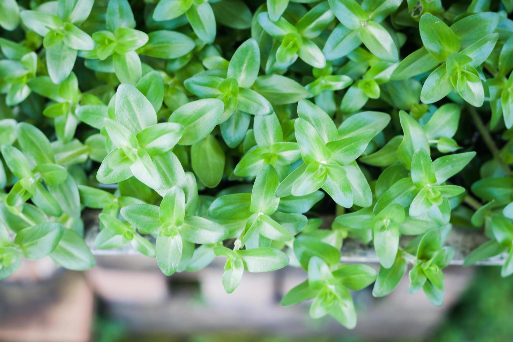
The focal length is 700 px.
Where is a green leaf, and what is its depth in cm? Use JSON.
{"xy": [411, 139], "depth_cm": 24.7}
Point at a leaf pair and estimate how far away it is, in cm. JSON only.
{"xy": [328, 160], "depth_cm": 23.2}
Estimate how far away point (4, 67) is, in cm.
27.5
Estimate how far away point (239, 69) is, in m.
0.25
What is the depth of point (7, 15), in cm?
26.9
